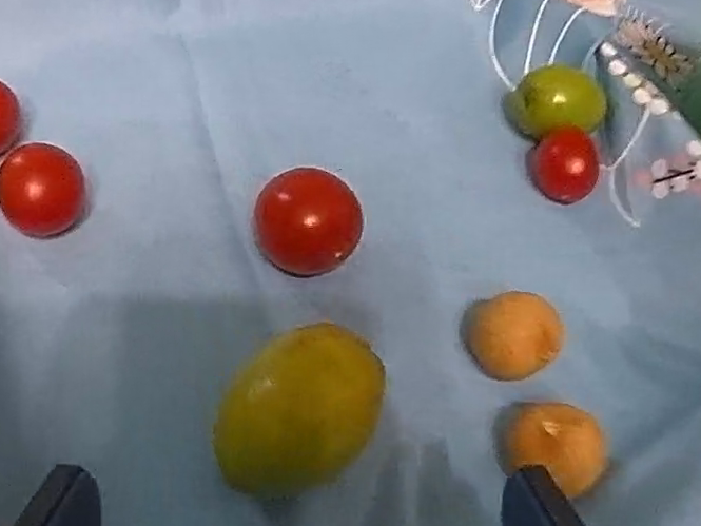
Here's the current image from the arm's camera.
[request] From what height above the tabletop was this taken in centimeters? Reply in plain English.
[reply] The lens's height over the tabletop is 15.5 cm.
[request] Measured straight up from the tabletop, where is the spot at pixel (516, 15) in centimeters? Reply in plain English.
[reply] Relative to the tabletop, the height of the spot at pixel (516, 15) is 1.6 cm.
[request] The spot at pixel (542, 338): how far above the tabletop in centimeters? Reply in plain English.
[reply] Measured up from the tabletop, the spot at pixel (542, 338) is at 1.9 cm.
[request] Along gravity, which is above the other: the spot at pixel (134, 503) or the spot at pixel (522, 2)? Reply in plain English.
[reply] The one that's higher is the spot at pixel (522, 2).
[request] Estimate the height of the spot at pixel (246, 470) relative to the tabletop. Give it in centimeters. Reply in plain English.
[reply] Relative to the tabletop, the height of the spot at pixel (246, 470) is 2.1 cm.
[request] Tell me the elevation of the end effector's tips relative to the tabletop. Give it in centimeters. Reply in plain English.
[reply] The tool tip's height over the tabletop is 2.8 cm.
